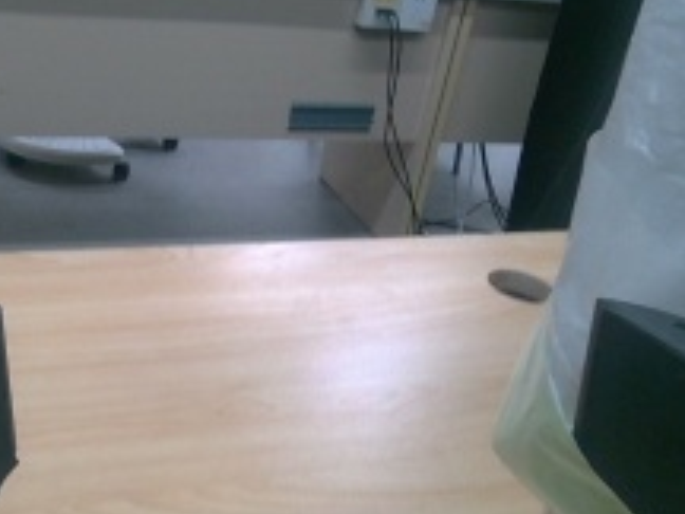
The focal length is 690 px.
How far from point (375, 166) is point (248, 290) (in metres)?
1.496

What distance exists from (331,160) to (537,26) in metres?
0.710

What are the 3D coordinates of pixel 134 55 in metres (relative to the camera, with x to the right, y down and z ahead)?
(-0.428, -0.416, 1.385)

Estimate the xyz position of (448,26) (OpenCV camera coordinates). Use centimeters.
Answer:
(22.7, -51.3, 163.2)

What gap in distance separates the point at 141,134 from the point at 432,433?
49.66 inches

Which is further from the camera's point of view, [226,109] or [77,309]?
[226,109]

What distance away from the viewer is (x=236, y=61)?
1.479 m

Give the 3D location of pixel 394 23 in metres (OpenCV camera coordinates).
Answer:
(0.105, -0.505, 1.565)

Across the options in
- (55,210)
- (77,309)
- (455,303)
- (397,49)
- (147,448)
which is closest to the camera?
(147,448)

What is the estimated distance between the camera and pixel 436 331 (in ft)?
1.519

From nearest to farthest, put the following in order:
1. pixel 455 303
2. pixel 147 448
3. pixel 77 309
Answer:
pixel 147 448, pixel 77 309, pixel 455 303

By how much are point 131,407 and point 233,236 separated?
1481 mm

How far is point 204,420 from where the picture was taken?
340mm

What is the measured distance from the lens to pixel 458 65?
1682 millimetres

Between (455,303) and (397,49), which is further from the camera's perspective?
(397,49)

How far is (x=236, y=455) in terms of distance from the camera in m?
0.324

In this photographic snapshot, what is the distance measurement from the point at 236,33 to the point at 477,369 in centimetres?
118.9

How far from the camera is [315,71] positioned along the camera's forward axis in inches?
61.37

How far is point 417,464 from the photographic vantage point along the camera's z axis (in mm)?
346

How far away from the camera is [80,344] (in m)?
0.375

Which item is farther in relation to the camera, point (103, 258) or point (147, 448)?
point (103, 258)

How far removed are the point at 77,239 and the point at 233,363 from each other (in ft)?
4.562

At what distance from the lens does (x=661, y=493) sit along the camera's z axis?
0.283ft
